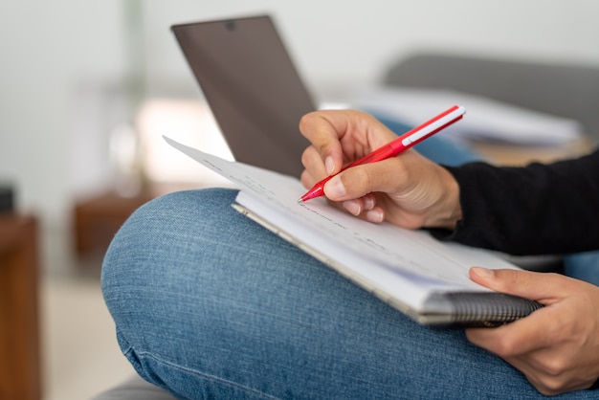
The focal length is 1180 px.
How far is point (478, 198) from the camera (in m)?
1.020
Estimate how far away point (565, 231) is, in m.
1.067
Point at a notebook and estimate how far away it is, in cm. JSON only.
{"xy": [375, 250], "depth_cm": 79.9}
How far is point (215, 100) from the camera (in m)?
0.984
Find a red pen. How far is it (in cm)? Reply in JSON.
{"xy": [397, 145], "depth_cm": 93.2}
